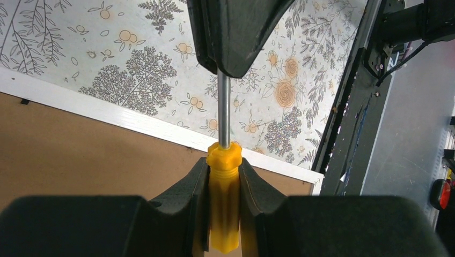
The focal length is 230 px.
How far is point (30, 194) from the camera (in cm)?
17.8
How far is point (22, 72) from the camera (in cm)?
18.8
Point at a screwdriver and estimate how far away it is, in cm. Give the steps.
Pixel: (225, 151)
Edges: (207, 161), (241, 161)
Apparent span = 241 - 207 = 34 px
Actual span ~ 1.6 cm
Distance from the camera = focal length * actual span / apparent span = 230 * 1.6 / 34 = 10.8 cm
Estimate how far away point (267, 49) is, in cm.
32.2
